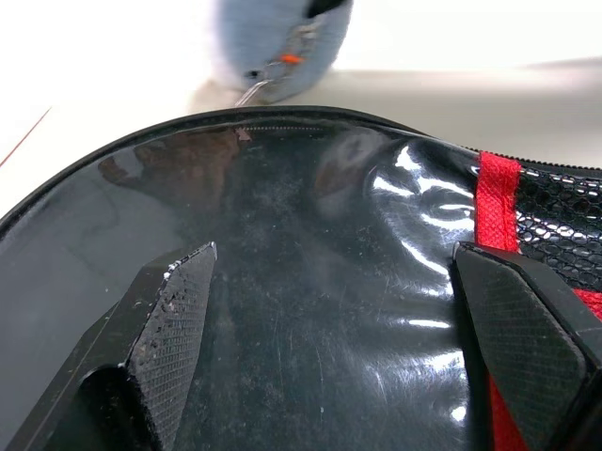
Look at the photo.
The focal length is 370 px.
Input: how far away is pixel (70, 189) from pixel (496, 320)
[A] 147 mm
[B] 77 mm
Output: [A]
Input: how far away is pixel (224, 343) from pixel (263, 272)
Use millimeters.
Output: 23 mm.
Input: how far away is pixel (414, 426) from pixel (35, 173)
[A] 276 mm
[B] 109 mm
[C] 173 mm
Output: [C]
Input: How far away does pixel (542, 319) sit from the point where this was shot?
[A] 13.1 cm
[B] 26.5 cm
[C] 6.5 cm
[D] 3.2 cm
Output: [C]
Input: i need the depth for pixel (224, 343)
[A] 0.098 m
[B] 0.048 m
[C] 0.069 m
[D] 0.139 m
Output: [A]
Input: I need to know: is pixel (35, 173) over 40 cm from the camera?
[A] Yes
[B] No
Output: [B]
